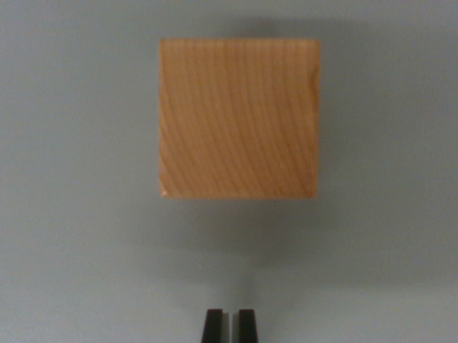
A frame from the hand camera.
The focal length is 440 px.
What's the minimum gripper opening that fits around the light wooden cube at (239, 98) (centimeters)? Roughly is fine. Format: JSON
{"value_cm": 4}
